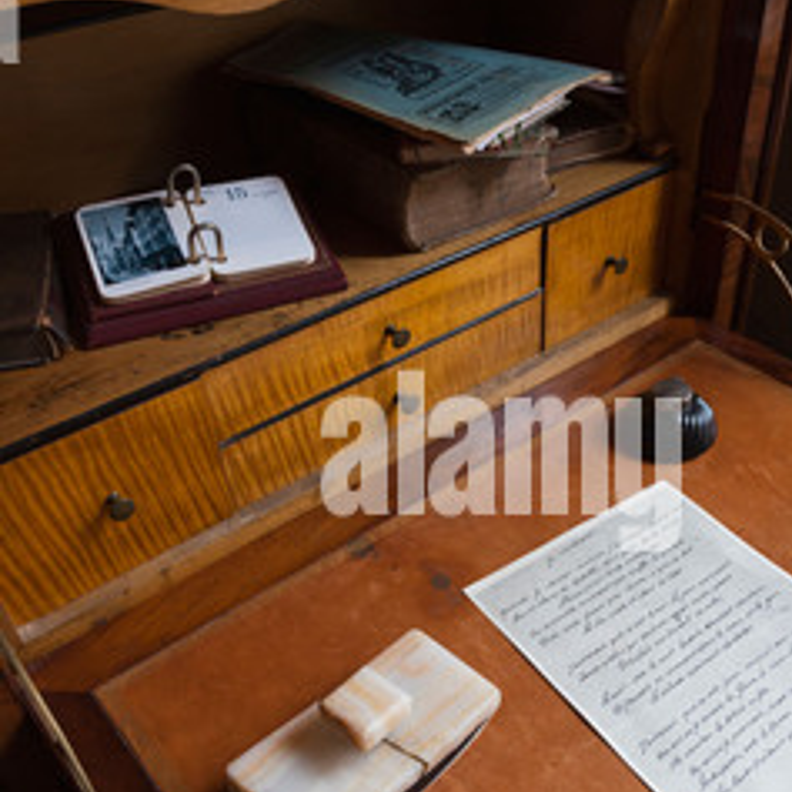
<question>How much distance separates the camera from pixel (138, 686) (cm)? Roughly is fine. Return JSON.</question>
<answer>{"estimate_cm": 73}</answer>
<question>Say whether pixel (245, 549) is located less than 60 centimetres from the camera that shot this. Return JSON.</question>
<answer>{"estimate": false}</answer>
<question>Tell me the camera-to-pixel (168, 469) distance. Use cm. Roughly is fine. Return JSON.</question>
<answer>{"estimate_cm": 76}</answer>
